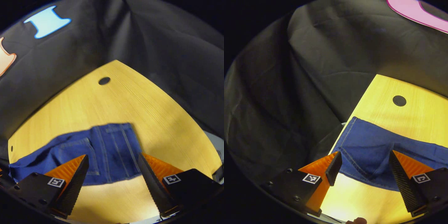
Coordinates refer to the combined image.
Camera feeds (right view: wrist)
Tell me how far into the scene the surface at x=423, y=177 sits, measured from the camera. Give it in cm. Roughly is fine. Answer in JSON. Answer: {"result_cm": 4}
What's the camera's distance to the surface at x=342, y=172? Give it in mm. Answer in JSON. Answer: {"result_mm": 172}
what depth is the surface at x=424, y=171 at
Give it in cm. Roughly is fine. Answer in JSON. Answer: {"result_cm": 5}
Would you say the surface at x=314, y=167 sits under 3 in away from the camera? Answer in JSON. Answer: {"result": false}
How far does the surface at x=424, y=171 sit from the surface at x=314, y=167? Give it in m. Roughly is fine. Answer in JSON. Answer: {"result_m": 0.13}
